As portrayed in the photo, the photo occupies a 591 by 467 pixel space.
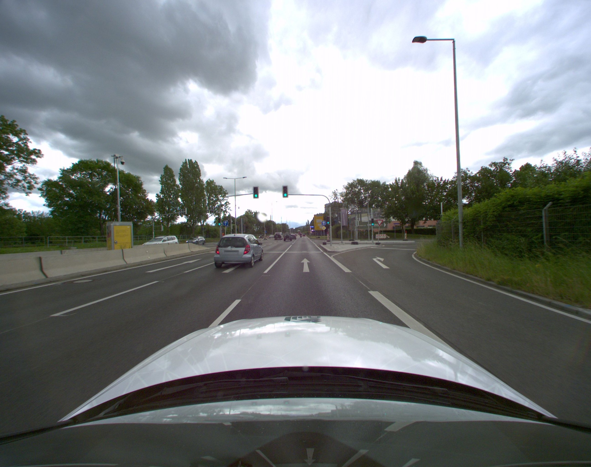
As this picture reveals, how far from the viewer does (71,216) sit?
31.5m

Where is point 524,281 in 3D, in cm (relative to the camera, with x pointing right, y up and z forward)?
(563, -122, 553)

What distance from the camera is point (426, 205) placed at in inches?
1765

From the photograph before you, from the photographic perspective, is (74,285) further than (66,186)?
No

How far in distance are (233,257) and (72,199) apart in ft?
126

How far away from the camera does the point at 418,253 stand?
14041 millimetres

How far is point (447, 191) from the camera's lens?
147 feet

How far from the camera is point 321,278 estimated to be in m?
7.47

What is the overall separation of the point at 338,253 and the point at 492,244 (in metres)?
9.10

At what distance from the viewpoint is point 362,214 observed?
50437mm

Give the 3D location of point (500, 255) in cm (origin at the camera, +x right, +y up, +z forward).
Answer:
(773, -87, 850)

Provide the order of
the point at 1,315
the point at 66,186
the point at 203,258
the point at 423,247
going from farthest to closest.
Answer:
the point at 66,186 → the point at 203,258 → the point at 423,247 → the point at 1,315

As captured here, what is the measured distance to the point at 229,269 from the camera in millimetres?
9733

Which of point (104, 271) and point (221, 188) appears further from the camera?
point (221, 188)

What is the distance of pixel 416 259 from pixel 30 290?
51.6ft

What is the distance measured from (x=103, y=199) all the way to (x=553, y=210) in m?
47.4

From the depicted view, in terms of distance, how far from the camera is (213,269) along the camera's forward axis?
383 inches

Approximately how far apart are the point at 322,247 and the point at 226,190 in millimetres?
60082

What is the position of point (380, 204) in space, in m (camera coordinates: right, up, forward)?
(18.04, 6.16, 49.19)

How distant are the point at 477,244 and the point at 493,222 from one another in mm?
1131

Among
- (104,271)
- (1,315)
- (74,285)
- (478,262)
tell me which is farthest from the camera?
(104,271)

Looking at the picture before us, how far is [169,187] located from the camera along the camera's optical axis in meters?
45.0

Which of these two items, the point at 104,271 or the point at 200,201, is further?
the point at 200,201
